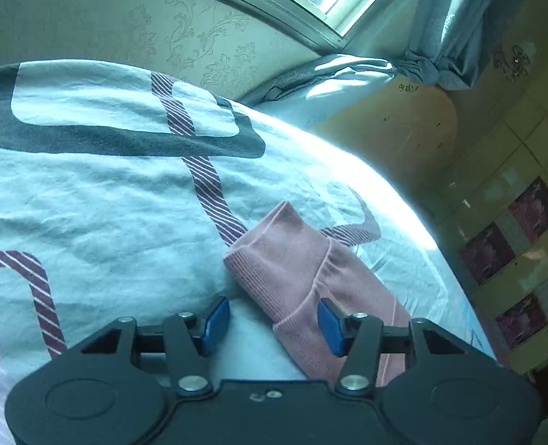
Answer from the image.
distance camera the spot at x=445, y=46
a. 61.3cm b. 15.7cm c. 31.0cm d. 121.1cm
a
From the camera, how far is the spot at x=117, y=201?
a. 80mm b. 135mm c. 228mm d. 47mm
b
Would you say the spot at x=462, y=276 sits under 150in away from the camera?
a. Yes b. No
a
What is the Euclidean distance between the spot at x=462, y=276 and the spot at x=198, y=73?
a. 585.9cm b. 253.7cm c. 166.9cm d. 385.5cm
b
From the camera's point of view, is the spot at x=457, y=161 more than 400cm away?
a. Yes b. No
b
